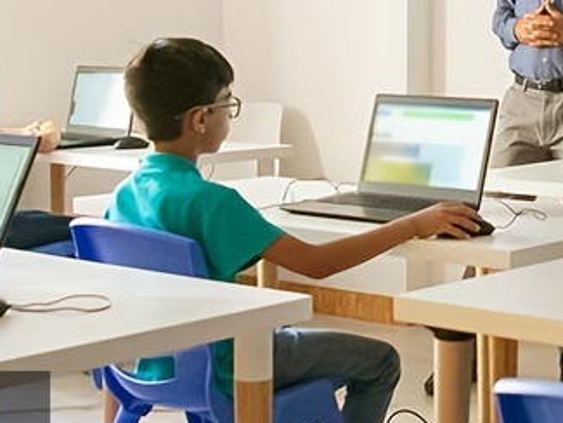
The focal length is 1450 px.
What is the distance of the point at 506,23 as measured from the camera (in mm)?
4695

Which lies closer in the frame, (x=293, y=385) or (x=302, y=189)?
(x=293, y=385)

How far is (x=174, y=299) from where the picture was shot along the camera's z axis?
89.3 inches

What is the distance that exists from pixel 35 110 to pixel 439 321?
389 cm

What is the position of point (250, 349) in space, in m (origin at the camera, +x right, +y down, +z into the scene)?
(-0.04, 0.21, 2.23)

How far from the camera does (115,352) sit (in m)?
2.00

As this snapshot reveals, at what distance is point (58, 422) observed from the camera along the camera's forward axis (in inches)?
168

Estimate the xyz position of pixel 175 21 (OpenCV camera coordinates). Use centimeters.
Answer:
(-45, -82, 632)

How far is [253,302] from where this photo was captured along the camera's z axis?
2227 mm

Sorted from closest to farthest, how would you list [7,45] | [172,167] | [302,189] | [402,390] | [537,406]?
[537,406] → [172,167] → [302,189] → [402,390] → [7,45]

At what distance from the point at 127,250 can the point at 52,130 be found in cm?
233

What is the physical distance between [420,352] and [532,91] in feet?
3.52

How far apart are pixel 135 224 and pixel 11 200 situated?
16.7 inches

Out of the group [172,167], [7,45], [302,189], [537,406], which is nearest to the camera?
[537,406]

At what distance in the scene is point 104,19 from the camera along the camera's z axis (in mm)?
6047

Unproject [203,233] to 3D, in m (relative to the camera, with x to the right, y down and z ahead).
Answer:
(-0.14, 0.04, 2.62)

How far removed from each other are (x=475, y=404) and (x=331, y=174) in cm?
193

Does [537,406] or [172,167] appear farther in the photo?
[172,167]

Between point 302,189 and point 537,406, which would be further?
point 302,189

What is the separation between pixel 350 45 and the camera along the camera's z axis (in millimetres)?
6007

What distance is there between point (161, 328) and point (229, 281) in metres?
0.63

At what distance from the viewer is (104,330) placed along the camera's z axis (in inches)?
80.6

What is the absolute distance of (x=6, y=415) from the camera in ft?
14.3
